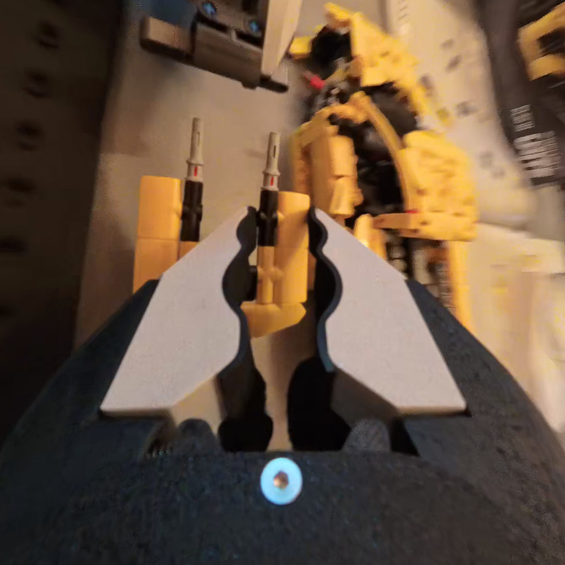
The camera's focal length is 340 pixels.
Is the spot at (500, 420) nearer to the point the photo was taken from than the spot at (11, 14)?
A: Yes B: No

A

What is the true 3D distance from the spot at (11, 14) to the spot at (500, 420)?
A: 9.8 centimeters B: 19.0 centimeters

B

For the log: distance between the spot at (54, 60) and the spot at (199, 414)?
A: 14.3 centimeters B: 9.2 centimeters

A

How far off is the spot at (523, 155) from the spot at (428, 142)?
A: 32.3 centimeters B: 16.7 centimeters

A

distance from camera to the spot at (295, 227)?
A: 14.5 centimeters B: 7.8 centimeters

A

distance from camera to the spot at (54, 60)?
A: 24.2 centimeters B: 94.0 centimeters C: 12.3 centimeters D: 47.7 centimeters

C

whats closer to the camera the spot at (428, 142) or the spot at (523, 155)
A: the spot at (523, 155) B: the spot at (428, 142)

B

